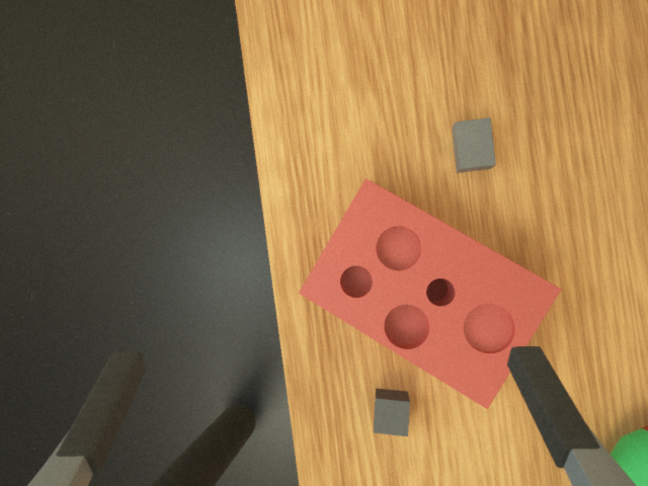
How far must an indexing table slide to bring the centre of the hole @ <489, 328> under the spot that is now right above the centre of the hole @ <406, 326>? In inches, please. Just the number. 3
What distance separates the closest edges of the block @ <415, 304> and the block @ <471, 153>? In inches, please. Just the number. 2
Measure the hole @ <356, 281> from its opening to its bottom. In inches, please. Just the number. 1
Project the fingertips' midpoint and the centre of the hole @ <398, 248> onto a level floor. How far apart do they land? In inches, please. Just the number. 2
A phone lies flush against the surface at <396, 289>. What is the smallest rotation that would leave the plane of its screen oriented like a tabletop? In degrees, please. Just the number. 0
